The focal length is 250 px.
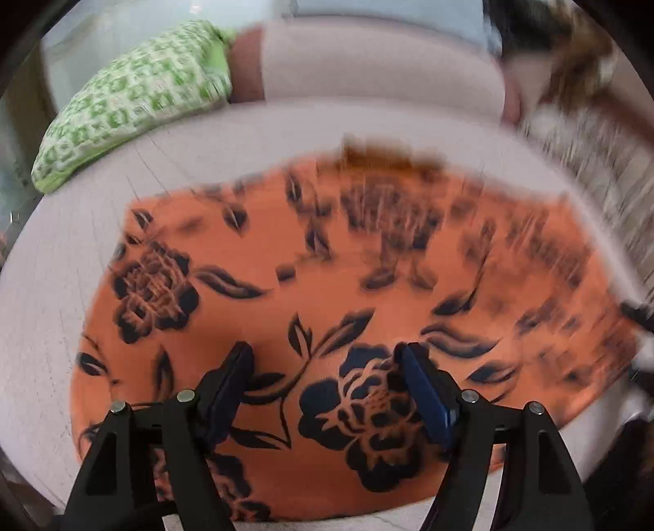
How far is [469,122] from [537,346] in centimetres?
58.1

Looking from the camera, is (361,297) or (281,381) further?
(361,297)

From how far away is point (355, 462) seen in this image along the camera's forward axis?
87 mm

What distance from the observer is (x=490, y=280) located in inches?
5.72

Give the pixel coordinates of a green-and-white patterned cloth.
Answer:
(135, 98)

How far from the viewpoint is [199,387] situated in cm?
7.9

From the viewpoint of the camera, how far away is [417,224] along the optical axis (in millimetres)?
172

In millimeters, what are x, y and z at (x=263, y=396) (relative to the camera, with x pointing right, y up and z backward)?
(-28, -53, -105)

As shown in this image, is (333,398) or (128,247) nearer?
(333,398)

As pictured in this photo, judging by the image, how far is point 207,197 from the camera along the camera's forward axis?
177mm

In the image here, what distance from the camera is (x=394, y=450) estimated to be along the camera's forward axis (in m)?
0.090

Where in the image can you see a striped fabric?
(593, 155)

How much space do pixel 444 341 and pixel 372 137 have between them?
326 mm

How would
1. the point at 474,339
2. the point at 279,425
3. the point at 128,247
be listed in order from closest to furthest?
the point at 279,425 → the point at 474,339 → the point at 128,247

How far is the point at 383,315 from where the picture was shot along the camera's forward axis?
0.131 m

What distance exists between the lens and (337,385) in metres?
0.109

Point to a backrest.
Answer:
(368, 61)

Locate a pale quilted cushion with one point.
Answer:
[49,286]

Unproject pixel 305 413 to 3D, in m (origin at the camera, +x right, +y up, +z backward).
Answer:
(-0.009, -0.059, -0.101)

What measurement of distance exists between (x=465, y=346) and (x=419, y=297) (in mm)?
39

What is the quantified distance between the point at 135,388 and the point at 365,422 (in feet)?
0.396
